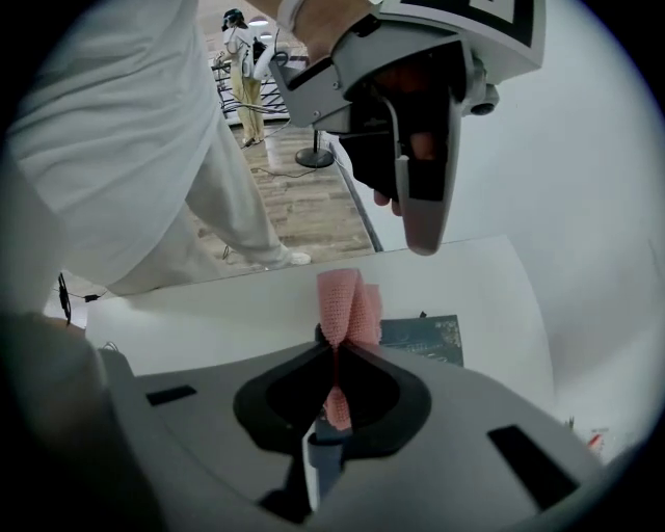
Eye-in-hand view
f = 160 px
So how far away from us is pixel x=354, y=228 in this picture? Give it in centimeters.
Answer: 106.4 centimeters
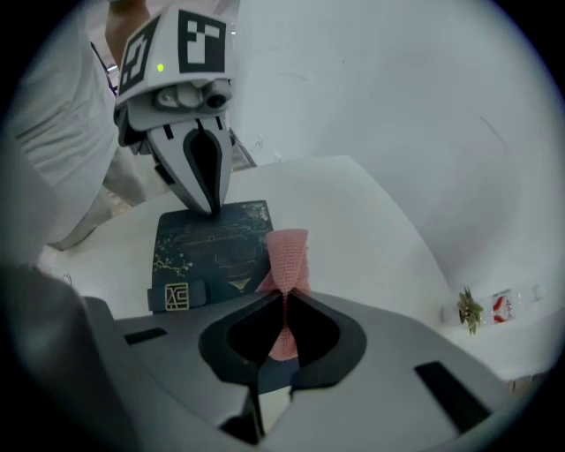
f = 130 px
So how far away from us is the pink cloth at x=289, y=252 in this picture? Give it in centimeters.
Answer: 11.1 centimeters
